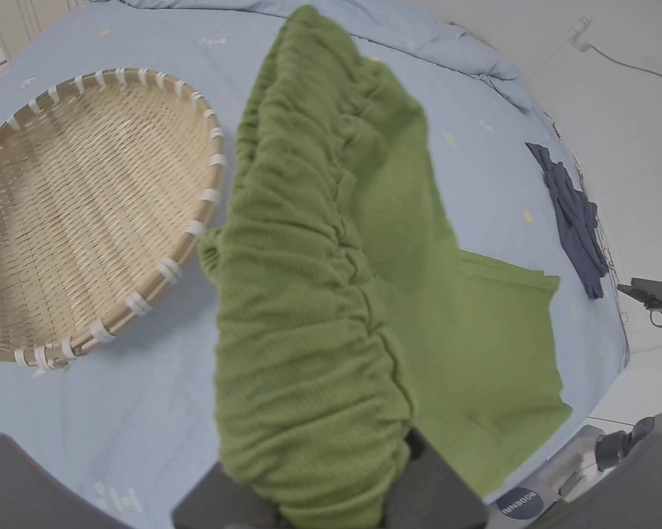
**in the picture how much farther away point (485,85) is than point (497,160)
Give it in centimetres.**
Depth difference is 17 cm.

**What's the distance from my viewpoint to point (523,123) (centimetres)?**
Around 58 cm.

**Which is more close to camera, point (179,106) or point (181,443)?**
Point (181,443), I think.

